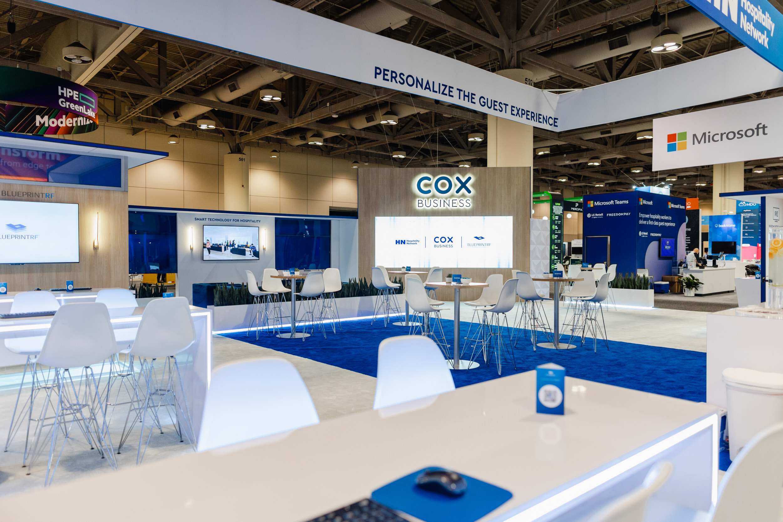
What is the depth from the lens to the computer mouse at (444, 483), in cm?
105.3
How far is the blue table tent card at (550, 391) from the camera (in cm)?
159.5
